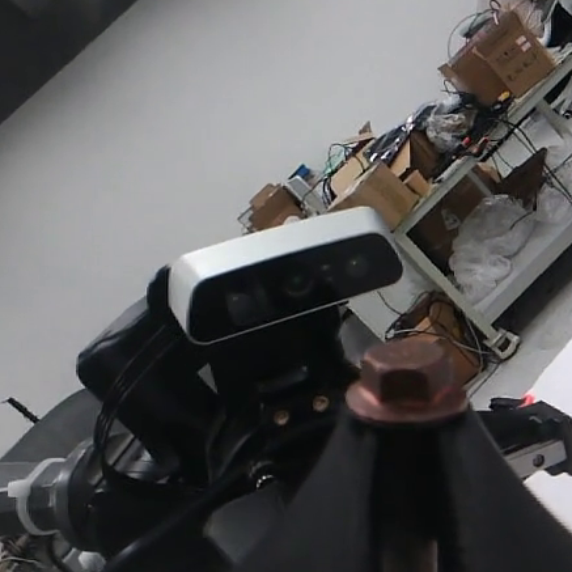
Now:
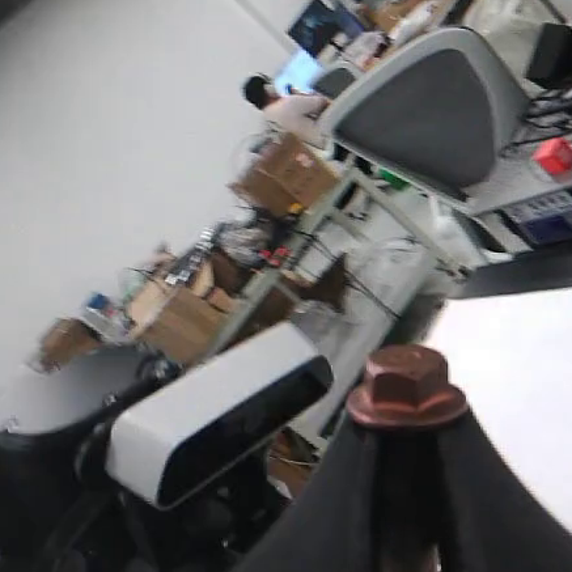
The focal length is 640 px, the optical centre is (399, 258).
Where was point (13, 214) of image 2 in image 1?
[236, 81]
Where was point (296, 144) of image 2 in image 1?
[517, 25]
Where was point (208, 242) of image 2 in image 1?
[411, 124]
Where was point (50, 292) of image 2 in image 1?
[262, 158]
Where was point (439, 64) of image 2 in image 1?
out of view
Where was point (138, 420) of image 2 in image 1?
moved
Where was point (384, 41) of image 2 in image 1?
out of view
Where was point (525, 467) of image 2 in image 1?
out of view
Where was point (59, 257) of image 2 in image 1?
[272, 126]
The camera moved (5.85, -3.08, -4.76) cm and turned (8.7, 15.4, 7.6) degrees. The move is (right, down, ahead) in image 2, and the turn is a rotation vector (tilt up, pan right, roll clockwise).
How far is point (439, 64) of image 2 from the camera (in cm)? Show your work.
In image 1: out of view, so can't triangulate
Depth ≈ 101.5 cm
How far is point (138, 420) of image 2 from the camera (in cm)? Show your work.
In image 1: it moved, so can't triangulate
Depth ≈ 20.1 cm
